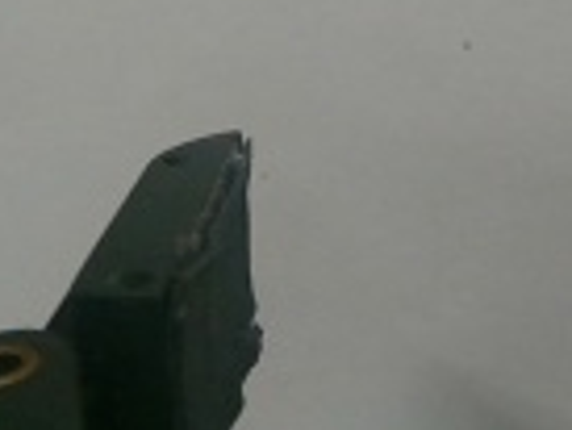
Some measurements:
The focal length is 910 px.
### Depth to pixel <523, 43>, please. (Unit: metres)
0.180 metres

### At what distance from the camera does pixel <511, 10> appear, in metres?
0.186 metres

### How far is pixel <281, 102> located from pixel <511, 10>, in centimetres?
5.3 centimetres

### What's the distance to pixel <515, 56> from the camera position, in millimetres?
178 millimetres

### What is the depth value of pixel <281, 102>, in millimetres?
178 millimetres

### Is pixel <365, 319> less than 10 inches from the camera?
yes

